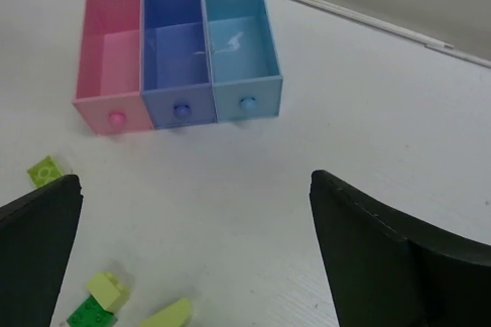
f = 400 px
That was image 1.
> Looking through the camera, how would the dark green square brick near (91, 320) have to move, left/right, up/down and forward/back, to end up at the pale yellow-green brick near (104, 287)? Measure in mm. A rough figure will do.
11 millimetres to the right; 29 millimetres up; 3 millimetres forward
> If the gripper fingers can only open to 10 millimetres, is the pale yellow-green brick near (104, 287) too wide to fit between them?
yes
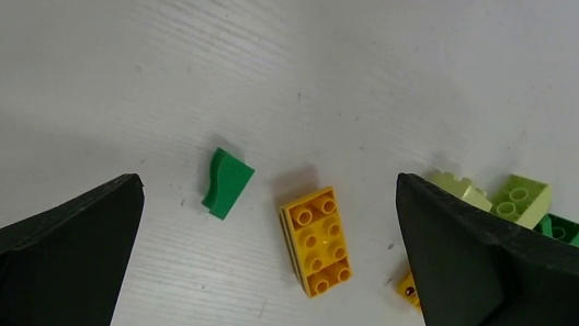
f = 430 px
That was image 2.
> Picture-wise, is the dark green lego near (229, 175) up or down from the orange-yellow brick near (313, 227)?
up
